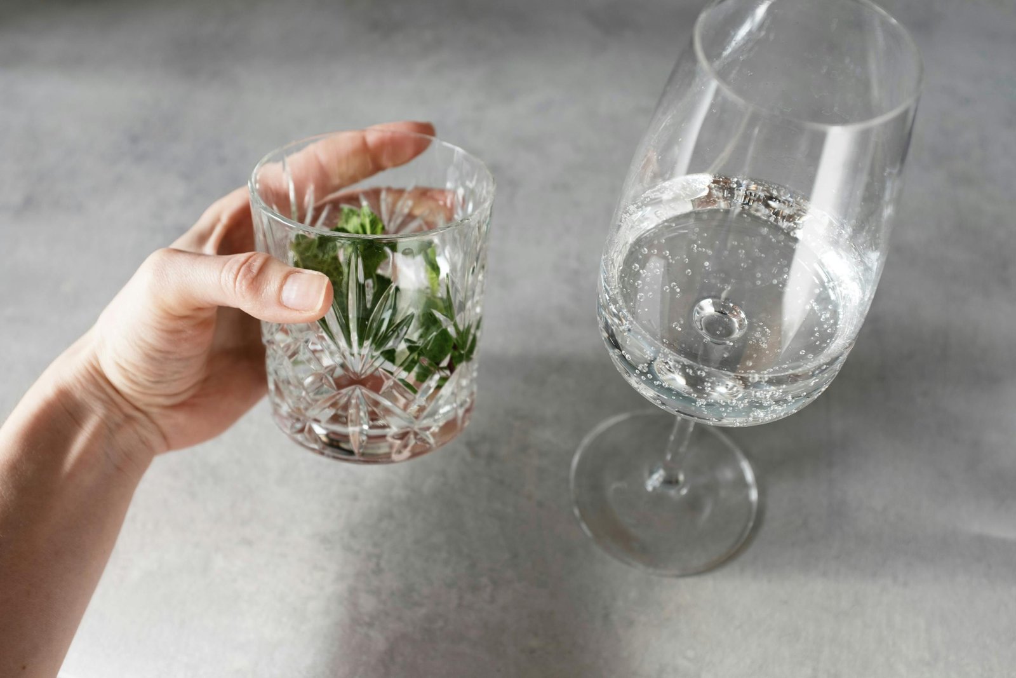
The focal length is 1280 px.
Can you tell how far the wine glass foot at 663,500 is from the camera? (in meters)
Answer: The depth is 0.494 m.
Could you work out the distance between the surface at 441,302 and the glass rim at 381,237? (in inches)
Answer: Roughly 1.9 in in a straight line.
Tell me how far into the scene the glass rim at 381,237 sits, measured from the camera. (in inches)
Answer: It's 15.5 in away.
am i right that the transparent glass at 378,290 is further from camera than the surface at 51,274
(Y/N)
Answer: N
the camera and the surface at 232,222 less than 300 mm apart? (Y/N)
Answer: N
